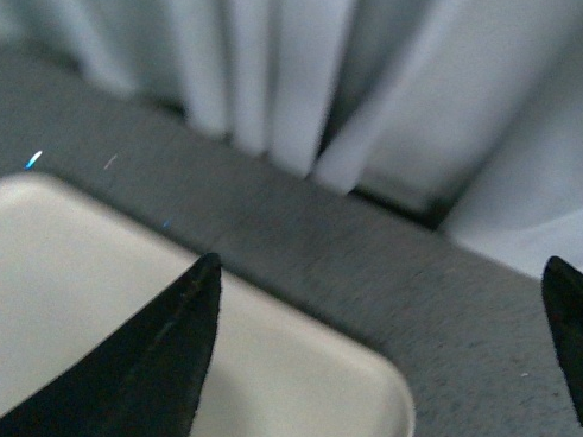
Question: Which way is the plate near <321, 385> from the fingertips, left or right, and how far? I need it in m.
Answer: Left: 0.022 m

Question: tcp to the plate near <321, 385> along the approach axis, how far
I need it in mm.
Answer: 93 mm

